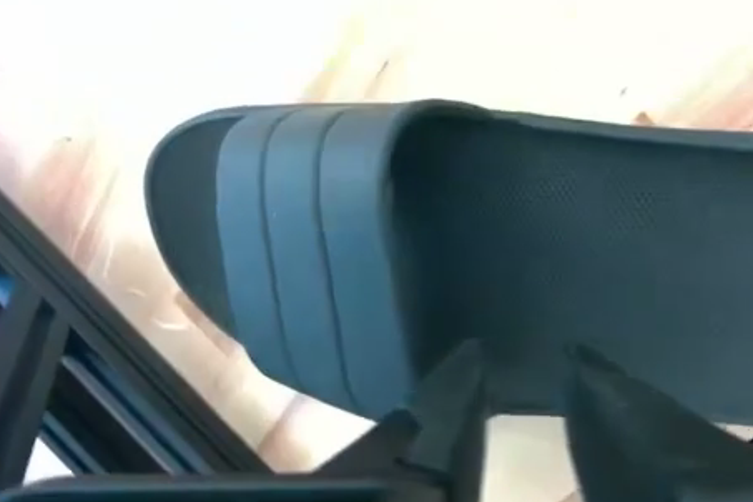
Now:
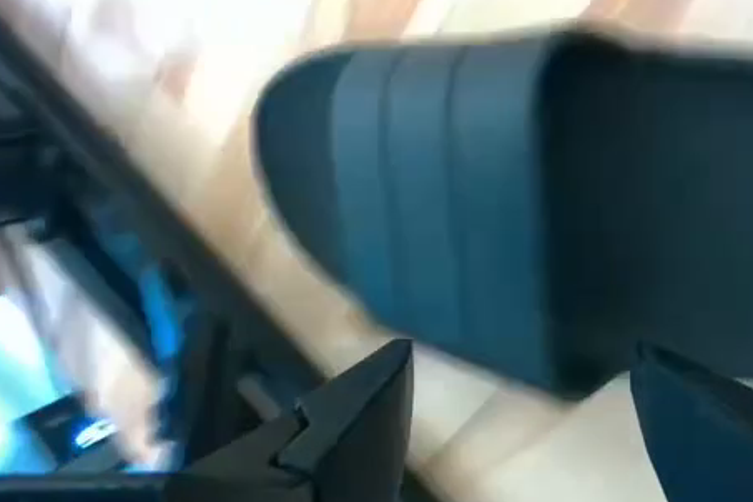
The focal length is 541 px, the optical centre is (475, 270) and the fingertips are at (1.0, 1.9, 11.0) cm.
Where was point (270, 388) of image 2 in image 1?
[94, 369]
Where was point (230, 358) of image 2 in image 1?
[50, 340]
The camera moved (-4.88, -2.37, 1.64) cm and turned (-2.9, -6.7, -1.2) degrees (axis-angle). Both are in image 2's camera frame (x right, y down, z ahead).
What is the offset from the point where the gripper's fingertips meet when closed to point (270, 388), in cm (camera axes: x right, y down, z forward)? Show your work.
In image 1: (94, 369)
Lens distortion: small
Without the rotation = (94, 369) rotated by (2.9, 6.7, 1.2) degrees = (183, 328)
Shift in x = 183 - 270 = -87 px
Pixels from centre = 183 - 475 = -292 px
Depth = (focal length · move right - pixels from centre · move ahead) / shift = (541 · (-4.88) - (-292) · 1.64) / (-87) = (-2640.08 - (-478.88)) / (-87) = -2161.2 / (-87) = 24.8 cm
Right of the camera = (x - centre x) · depth / focal length = (270 - 475) · 24.8 / 541 = -9.4 cm
Down from the camera = (y - centre y) · depth / focal length = (388 - 270) · 24.8 / 541 = 5.4 cm
Offset = (right, down, depth) - fingertips = (-9.4, 5.4, 24.8) - (1.0, 1.9, 11.0) = (-10.4, 3.5, 13.8) cm
Between the fingers? no
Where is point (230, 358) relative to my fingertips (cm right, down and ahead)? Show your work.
In image 1: (50, 340)
Lens distortion: small
Without the rotation = (50, 340) rotated by (2.9, 6.7, 1.2) degrees = (145, 300)
Shift in x = 145 - 230 = -85 px
Pixels from centre = 145 - 475 = -330 px
Depth = (focal length · move right - pixels from centre · move ahead) / shift = (541 · (-4.88) - (-330) · 1.64) / (-85) = (-2640.08 - (-541.2)) / (-85) = -2098.88 / (-85) = 24.7 cm
Right of the camera = (x - centre x) · depth / focal length = (230 - 475) · 24.7 / 541 = -11.2 cm
Down from the camera = (y - centre y) · depth / focal length = (358 - 270) · 24.7 / 541 = 4.0 cm
Offset = (right, down, depth) - fingertips = (-11.2, 4.0, 24.7) - (1.0, 1.9, 11.0) = (-12.2, 2.1, 13.7) cm
Between the fingers? no
